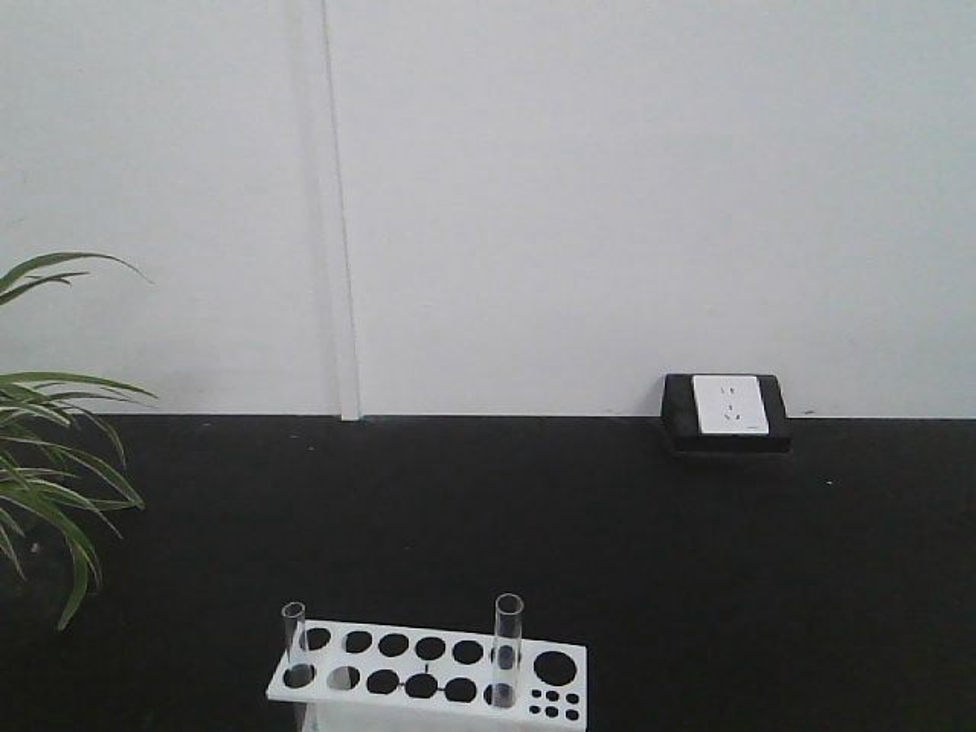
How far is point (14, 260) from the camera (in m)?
0.964
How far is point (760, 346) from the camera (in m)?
1.010
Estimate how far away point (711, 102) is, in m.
0.881
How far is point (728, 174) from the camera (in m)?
0.913
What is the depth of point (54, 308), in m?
0.996
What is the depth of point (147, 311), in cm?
100.7
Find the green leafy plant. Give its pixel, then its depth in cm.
(49, 468), 68.1 cm
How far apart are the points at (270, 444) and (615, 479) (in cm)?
45.1
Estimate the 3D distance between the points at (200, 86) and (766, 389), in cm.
80.3
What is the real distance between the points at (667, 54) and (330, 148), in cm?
40.7
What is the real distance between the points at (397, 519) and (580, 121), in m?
0.511
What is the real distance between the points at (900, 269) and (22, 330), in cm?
115.8
